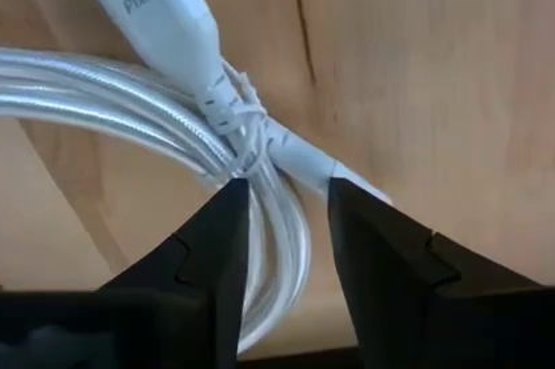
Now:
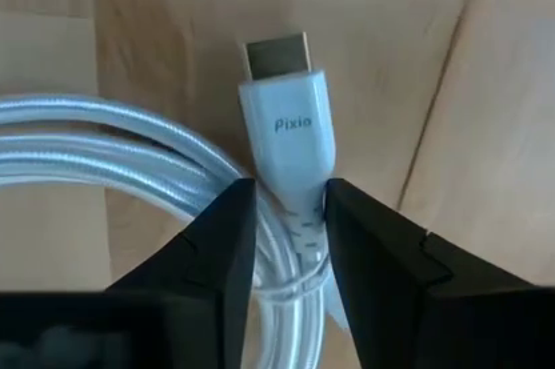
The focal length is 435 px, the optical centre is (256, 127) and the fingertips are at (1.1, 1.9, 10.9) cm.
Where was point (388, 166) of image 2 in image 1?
[279, 32]
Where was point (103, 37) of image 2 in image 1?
out of view
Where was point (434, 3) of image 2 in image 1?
out of view
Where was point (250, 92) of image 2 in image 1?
out of view
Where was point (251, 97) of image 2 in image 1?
out of view
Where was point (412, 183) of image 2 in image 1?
[313, 46]
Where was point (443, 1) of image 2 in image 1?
out of view
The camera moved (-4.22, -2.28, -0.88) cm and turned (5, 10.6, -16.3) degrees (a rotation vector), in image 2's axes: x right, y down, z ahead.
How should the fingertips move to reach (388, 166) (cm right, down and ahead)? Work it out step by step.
Same point in image 1: (279, 32)
Lens distortion: small
With the camera's turn undone = (279, 32) rotated by (-5, -10.6, 16.3) degrees = (220, 69)
Disparity in x = 220 − 388 = -168 px
Pixels from centre = 220 − 256 = -36 px
Depth = (focal length × move right − pixels from centre × move ahead) ÷ disparity = (435 × (-4.22) − (-36) × (-0.88)) ÷ (-168) = (-1835.7 − 31.68) ÷ (-168) = -1867.38 ÷ (-168) = 11.1 cm
Right of the camera = (x − centre x) × depth ÷ focal length = (388 − 256) × 11.1 ÷ 435 = 3.4 cm
Down from the camera = (y − centre y) × depth ÷ focal length = (166 − 127) × 11.1 ÷ 435 = 1.0 cm
Offset = (right, down, depth) − fingertips = (3.4, 1.0, 11.1) − (1.1, 1.9, 10.9) = (2.3, -0.9, 0.2) cm
Is that point where the fingertips would close? maybe
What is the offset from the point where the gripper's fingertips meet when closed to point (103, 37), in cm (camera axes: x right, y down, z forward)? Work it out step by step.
Same point in image 1: out of view, so can't triangulate
Depth ≈ 9.4 cm
Right of the camera = (x − centre x) × depth ÷ focal length = (103 − 256) × 9.4 ÷ 435 = -3.3 cm
Down from the camera = (y − centre y) × depth ÷ focal length = (37 − 127) × 9.4 ÷ 435 = -1.9 cm
Offset = (right, down, depth) − fingertips = (-3.3, -1.9, 9.4) − (1.1, 1.9, 10.9) = (-4.4, -3.8, -1.5) cm
Is that point where the fingertips would close? no
